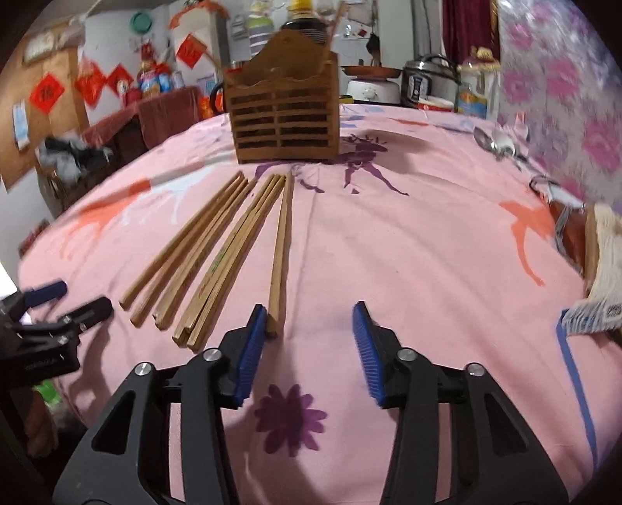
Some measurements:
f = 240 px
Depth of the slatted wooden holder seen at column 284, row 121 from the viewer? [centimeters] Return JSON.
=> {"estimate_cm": 27}
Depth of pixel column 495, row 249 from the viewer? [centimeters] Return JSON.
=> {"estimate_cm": 15}
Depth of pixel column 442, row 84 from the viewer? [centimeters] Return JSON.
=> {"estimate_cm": 65}
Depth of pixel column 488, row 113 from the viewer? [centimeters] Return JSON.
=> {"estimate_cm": 51}
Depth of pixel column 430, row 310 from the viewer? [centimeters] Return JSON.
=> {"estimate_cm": 12}
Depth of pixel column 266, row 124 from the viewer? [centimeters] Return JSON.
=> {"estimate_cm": 28}
